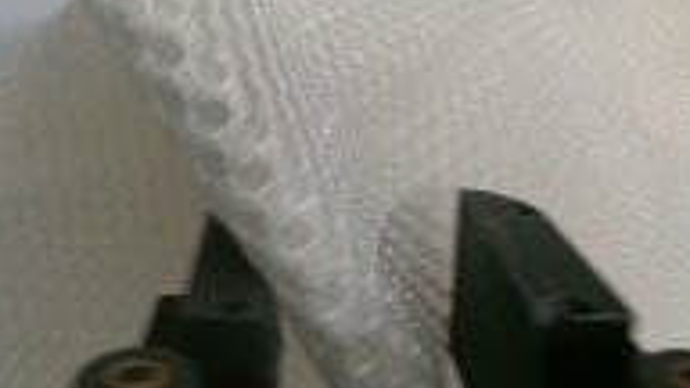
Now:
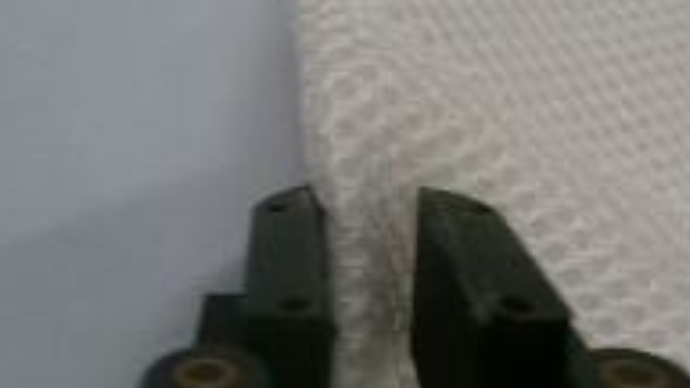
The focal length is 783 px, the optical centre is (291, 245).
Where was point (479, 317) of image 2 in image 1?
on the gripper
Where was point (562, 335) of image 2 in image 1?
on the gripper
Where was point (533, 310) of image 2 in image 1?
on the gripper
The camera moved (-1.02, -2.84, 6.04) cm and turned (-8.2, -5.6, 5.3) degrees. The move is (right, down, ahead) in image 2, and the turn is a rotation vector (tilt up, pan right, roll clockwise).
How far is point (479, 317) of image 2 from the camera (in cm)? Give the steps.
In image 1: it moves with the camera, so can't triangulate
Depth by eye ≈ 7.6 cm
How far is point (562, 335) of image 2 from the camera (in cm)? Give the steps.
In image 1: it moves with the camera, so can't triangulate
Depth by eye ≈ 7.6 cm
